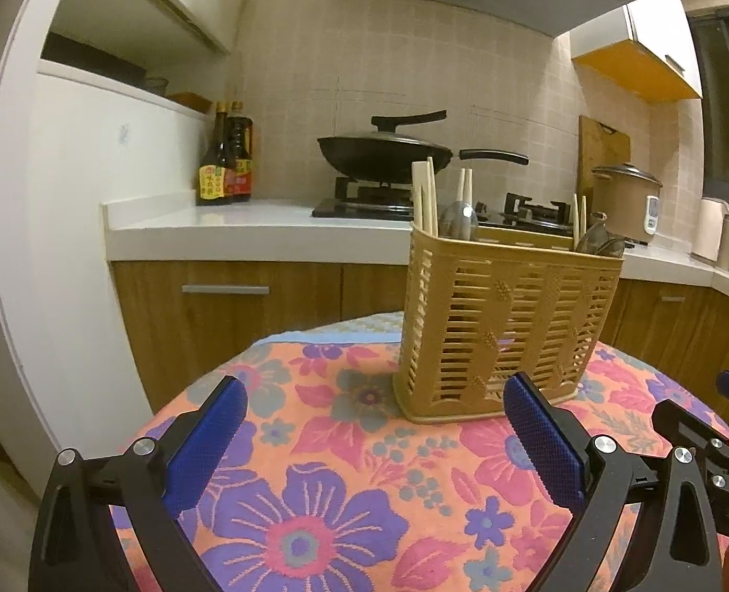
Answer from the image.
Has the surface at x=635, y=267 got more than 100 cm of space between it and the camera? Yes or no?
No.
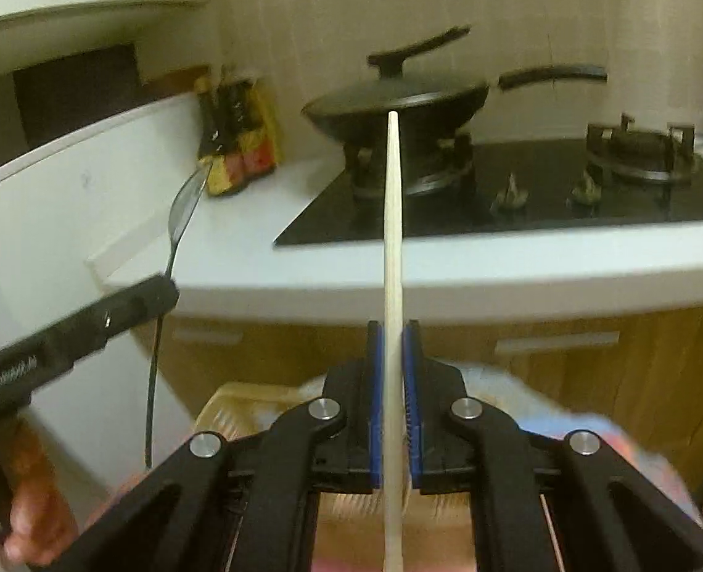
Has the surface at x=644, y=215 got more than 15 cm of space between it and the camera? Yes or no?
Yes.
